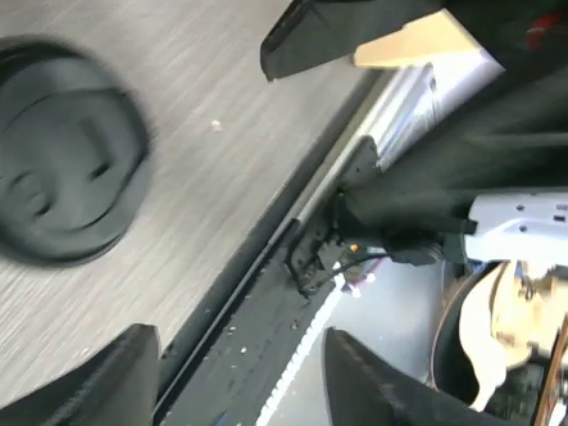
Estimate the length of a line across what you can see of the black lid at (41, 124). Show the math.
Physical size ≈ 8.1 cm
Opposite edges: (41, 40), (41, 264)
Size in the image = 264 − 40 = 224 px
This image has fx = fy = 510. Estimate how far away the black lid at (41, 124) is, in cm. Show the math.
Depth = focal length × physical size ÷ size in the image = 510 × 8.1 ÷ 224 = 18.4 cm
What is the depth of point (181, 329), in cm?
39.6
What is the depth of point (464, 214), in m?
0.445
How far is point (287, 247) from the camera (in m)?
0.487
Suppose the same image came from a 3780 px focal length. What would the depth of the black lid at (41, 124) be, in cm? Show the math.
Depth = focal length × physical size ÷ size in the image = 3780 × 8.1 ÷ 224 = 136.7 cm
